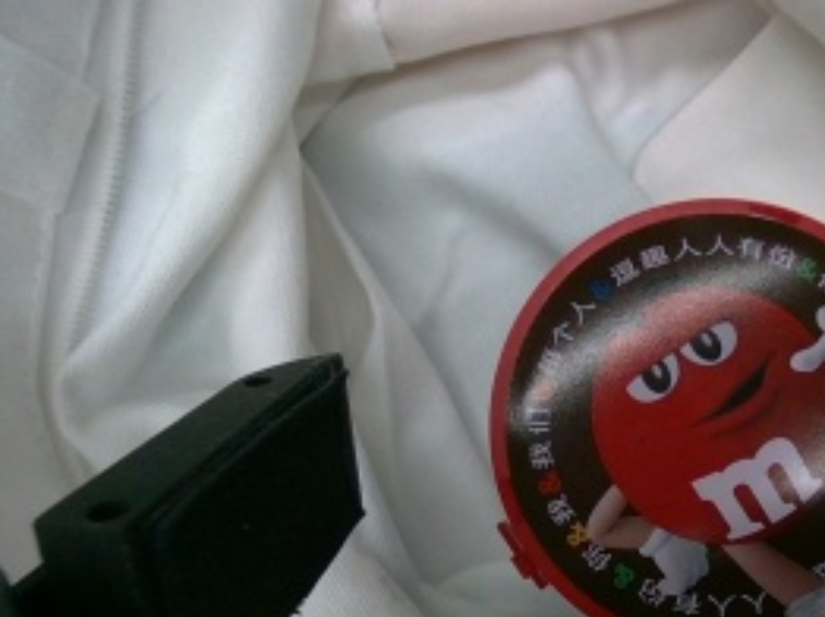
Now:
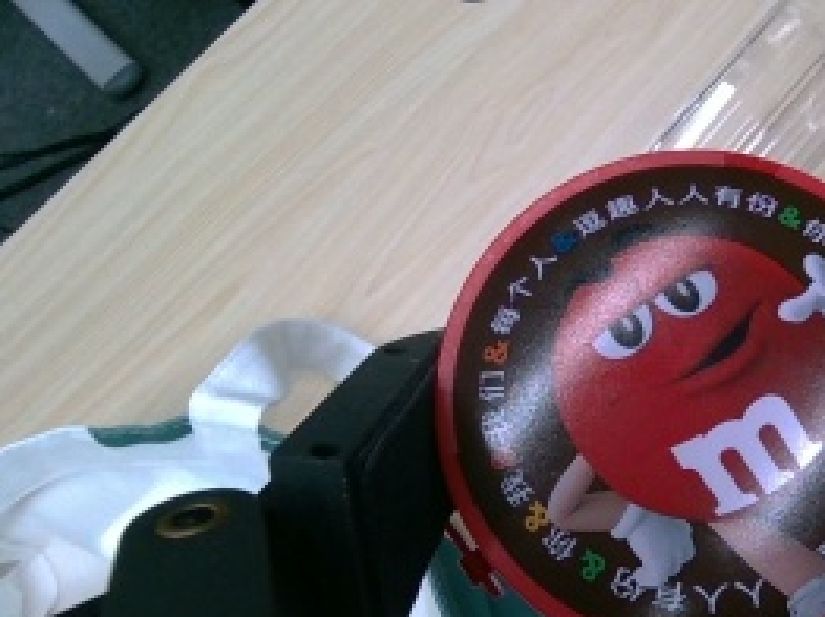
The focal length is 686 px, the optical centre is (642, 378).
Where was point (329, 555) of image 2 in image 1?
on the gripper
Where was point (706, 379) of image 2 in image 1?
moved
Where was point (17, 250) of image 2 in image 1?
out of view
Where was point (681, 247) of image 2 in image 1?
moved
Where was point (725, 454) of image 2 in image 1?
moved
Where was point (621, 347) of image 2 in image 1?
moved
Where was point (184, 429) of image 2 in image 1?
out of view
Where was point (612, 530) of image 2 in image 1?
moved
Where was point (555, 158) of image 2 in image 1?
out of view
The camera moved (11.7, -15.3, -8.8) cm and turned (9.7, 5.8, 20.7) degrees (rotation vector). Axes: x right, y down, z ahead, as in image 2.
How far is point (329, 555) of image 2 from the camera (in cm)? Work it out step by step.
Match in image 1: it moves with the camera, so can't triangulate
Depth ≈ 6.8 cm
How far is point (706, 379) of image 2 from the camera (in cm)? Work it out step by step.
Match in image 1: it moved, so can't triangulate
Depth ≈ 7.0 cm
